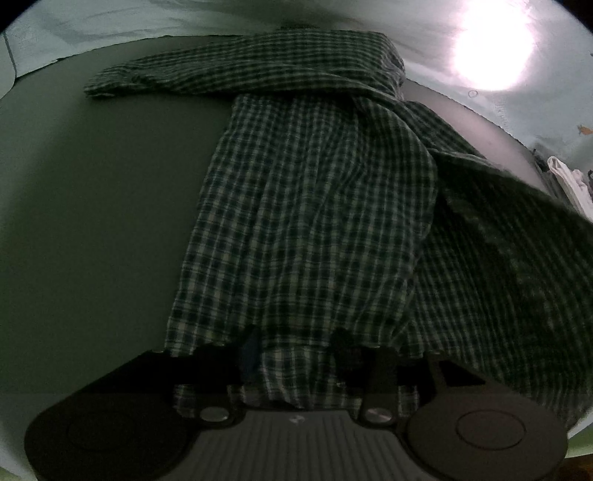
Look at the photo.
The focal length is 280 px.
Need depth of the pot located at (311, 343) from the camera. no pot in view
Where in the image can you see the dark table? (93, 222)
